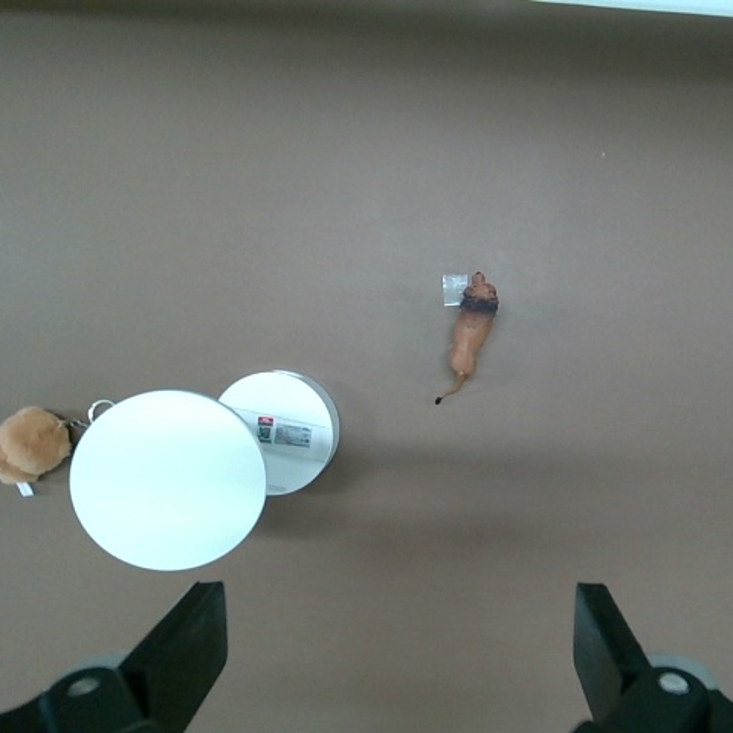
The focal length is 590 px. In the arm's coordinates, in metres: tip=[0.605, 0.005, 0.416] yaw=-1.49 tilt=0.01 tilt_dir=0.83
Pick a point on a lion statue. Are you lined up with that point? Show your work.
Lion statue: at (469, 327)
Spot straight below the gripper: (434, 402)
Offset right in the picture: about 0.034 m
Offset up in the picture: about 0.073 m
Picture right, in the arm's axes = (cos(yaw), sin(yaw)) = (cos(-1.49), sin(-1.49)) = (0.081, -0.997)
Picture up, in the arm's axes = (-sin(yaw), cos(yaw)) = (0.997, 0.081)
Move = offset right * picture right + offset up * picture up = 0.034 * (0.081, -0.997) + 0.073 * (0.997, 0.081) = (0.076, -0.028) m
New position = tip + move = (0.605, 0.005) + (0.076, -0.028) = (0.681, -0.023) m
Length of the move = sqrt(0.076^2 + (-0.028)^2) = 0.081 m
Lined up (within 0.02 m)? 0.081 >= 0.02, so no
